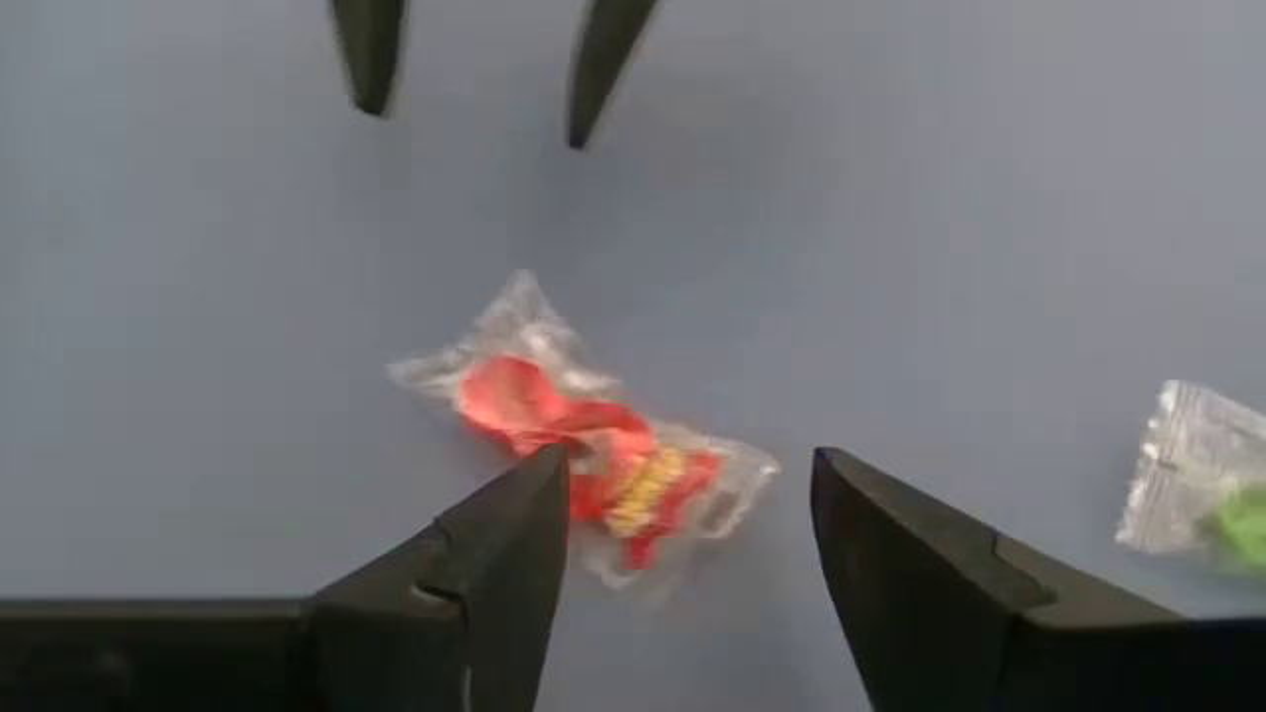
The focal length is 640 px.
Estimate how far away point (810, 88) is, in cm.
20.6
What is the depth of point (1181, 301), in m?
0.170
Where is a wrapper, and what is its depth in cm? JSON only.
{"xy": [665, 481], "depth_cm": 13.0}
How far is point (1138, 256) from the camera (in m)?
0.177
